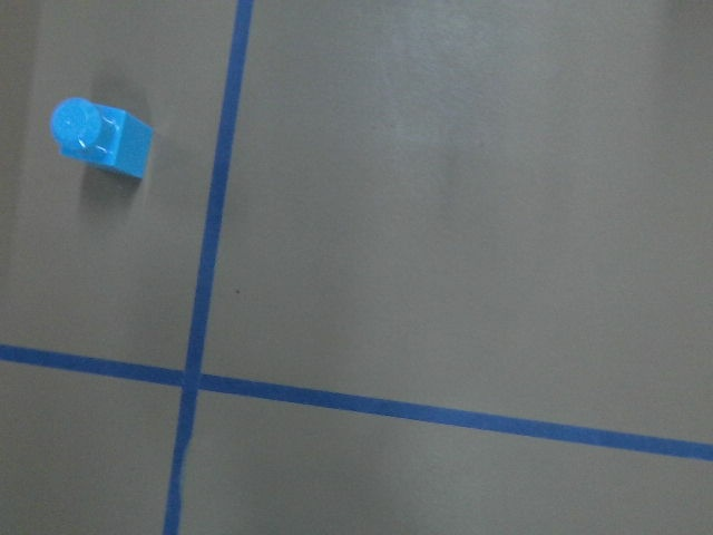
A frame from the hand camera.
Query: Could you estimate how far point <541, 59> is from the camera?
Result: roughly 314mm
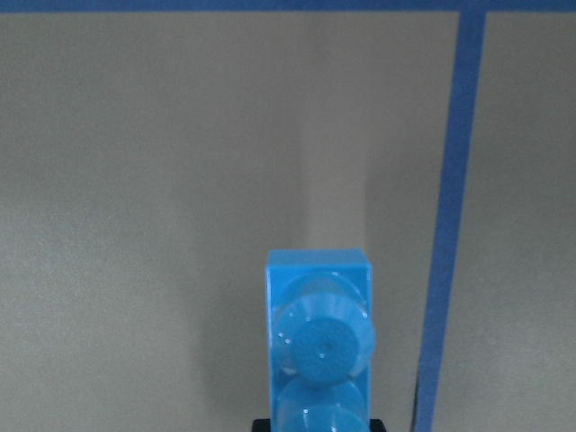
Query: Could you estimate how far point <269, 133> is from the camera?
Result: roughly 185mm
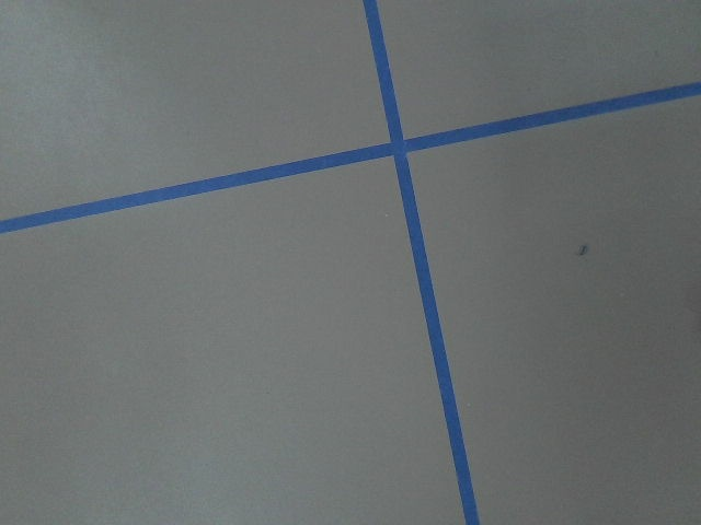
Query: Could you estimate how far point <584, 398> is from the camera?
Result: roughly 387mm
